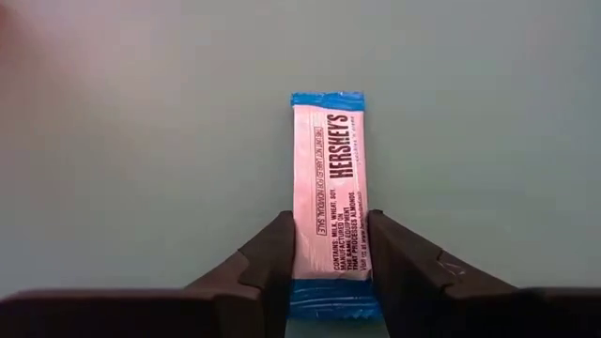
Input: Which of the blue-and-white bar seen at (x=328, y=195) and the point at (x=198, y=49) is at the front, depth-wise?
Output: the blue-and-white bar seen at (x=328, y=195)
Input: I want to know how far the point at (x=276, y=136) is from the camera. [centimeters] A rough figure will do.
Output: 14 cm
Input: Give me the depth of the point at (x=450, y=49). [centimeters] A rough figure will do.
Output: 15 cm
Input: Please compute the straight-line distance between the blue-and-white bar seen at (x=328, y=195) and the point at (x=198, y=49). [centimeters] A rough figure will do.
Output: 12 cm
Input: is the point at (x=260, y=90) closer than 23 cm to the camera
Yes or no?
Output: yes
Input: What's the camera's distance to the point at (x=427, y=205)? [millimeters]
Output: 115 mm
